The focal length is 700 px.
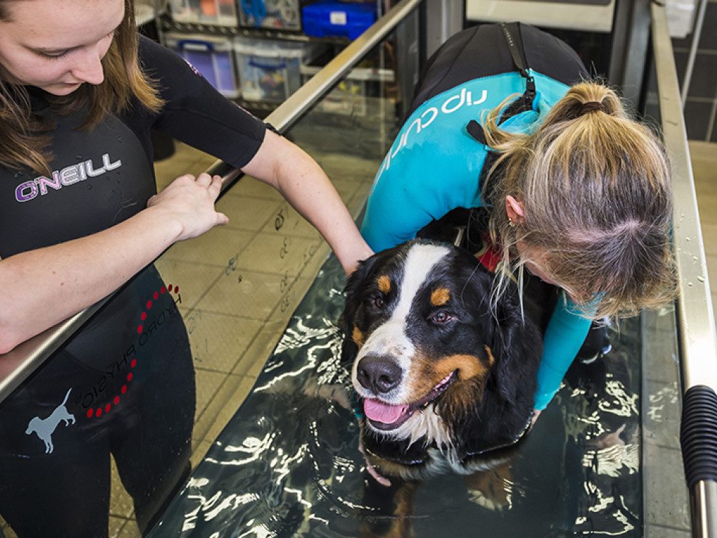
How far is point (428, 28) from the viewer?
3.13 metres

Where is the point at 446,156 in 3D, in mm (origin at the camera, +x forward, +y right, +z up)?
(1500, 187, 240)

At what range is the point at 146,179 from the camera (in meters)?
1.41

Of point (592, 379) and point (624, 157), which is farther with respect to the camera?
point (592, 379)

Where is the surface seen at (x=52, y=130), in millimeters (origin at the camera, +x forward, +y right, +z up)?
(1222, -533, 241)

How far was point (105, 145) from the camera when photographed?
129cm

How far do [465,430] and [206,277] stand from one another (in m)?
0.70

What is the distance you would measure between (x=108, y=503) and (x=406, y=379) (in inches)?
25.4

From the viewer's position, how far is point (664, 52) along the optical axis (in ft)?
7.72

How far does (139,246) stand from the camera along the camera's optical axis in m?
1.15

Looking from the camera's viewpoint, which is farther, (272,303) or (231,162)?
(272,303)

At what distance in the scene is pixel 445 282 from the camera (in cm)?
142

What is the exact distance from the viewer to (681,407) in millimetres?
1057

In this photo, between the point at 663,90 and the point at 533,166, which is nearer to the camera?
the point at 533,166

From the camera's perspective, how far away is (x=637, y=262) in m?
1.26

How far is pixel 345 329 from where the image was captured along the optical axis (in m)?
1.64

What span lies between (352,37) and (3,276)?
3033mm

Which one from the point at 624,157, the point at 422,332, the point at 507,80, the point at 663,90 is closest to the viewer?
the point at 624,157

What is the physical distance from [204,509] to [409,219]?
0.87m

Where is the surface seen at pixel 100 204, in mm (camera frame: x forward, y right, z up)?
(1288, -475, 118)

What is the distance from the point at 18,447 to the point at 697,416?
1000 mm

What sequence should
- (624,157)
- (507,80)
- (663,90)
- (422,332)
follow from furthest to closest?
(663,90), (507,80), (422,332), (624,157)

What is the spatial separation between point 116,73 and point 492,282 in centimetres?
83
